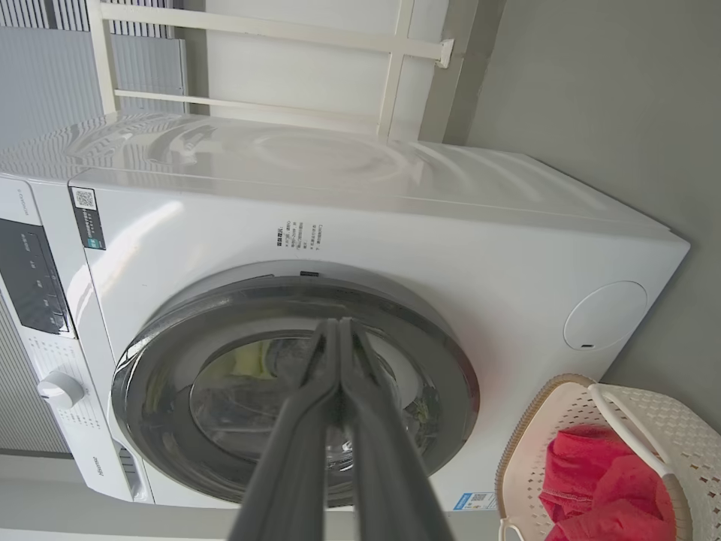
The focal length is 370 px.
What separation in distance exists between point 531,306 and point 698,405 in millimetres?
200

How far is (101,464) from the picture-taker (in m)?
0.54

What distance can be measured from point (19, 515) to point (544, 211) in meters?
1.97

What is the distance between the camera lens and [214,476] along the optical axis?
525 millimetres

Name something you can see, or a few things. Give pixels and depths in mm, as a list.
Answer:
- white rack (254,68): 906 mm
- door (447,367): 406 mm

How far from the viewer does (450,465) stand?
1.978 feet

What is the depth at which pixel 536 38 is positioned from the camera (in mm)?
739

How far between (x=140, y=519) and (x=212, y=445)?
125.2 centimetres

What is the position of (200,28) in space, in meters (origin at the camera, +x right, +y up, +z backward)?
(-0.386, 0.585, -0.836)

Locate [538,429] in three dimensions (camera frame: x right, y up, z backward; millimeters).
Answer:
(237, -213, -508)

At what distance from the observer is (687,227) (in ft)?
1.45

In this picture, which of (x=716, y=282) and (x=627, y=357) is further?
(x=627, y=357)

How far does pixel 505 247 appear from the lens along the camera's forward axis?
0.39 m

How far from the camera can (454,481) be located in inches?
24.94

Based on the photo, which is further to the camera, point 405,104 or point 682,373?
point 405,104

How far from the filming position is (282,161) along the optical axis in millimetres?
431

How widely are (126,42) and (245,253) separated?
2.685 feet

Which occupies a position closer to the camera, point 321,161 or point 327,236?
point 327,236
